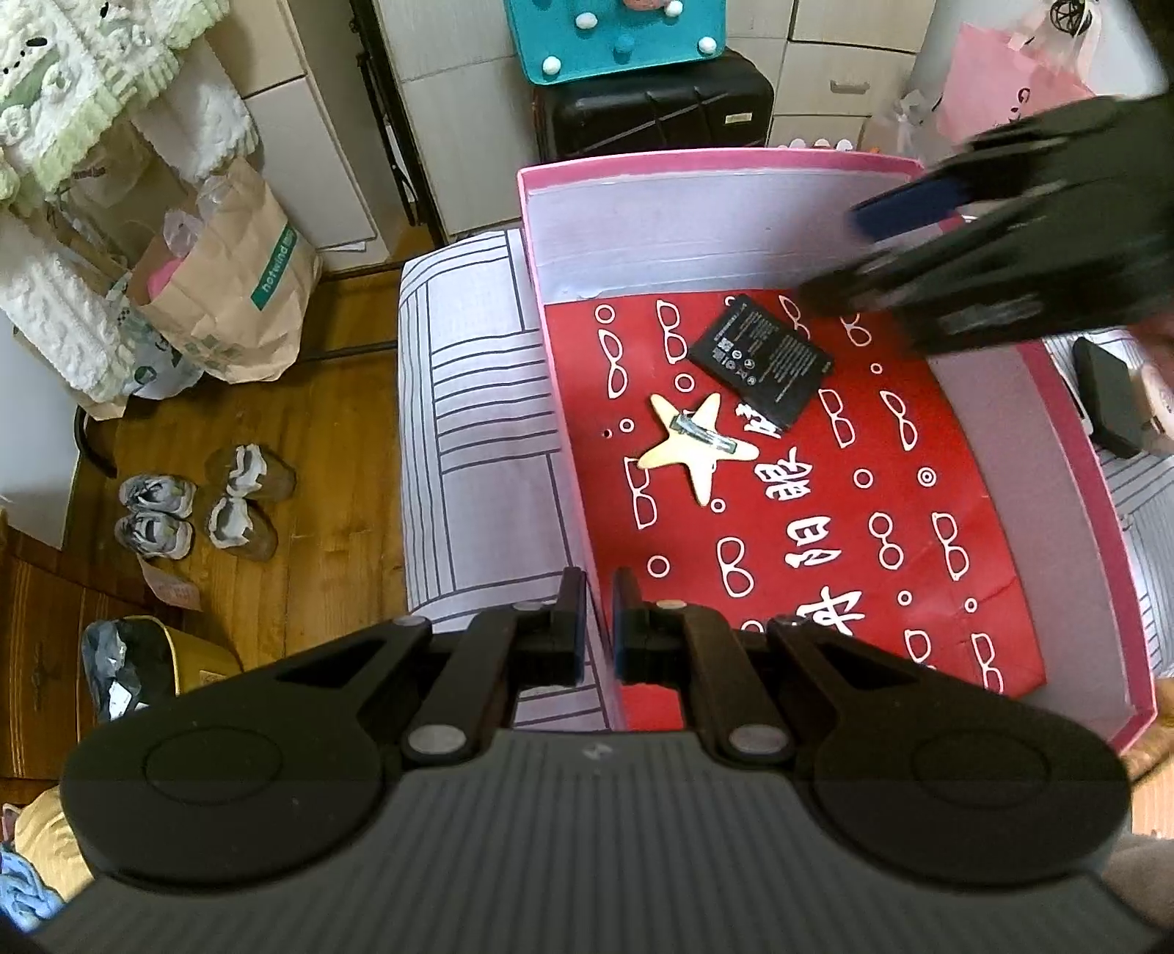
- Hey, can you tell me if the black phone battery at pixel (x=764, y=362) is narrower than 0.035 metres? True or false?
- False.
- Which way must the paper bag at pixel (x=235, y=294) move to reach the pink box at pixel (x=705, y=160), left or right?
- Right.
- With the paper bag at pixel (x=235, y=294) as the goal, is the required motion of the cream star-shaped hair clip at pixel (x=695, y=448) to the left or to the right in the image?
- Left.
- To bring the pink box at pixel (x=705, y=160) to the striped bed cover at pixel (x=470, y=412), should the robot move it toward the left or the right side of the image?
- Left.
- To reach the black phone battery at pixel (x=764, y=362), does the paper bag at pixel (x=235, y=294) need to go left or right, judging by the image?
- Right.
- depth relative to the camera, the paper bag at pixel (x=235, y=294) vs the cream star-shaped hair clip at pixel (x=695, y=448): farther or closer?
- Farther.
